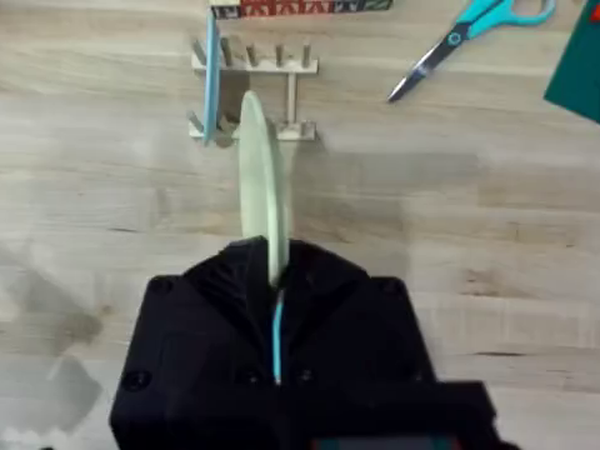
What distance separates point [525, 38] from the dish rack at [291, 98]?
25 centimeters.
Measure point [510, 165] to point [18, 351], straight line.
54 centimeters.
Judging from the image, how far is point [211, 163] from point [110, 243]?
13 centimeters.
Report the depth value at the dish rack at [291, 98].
46 centimeters.
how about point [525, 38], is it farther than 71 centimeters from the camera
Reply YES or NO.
NO.
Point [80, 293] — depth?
46 centimeters.
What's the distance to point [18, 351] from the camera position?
46 centimeters.
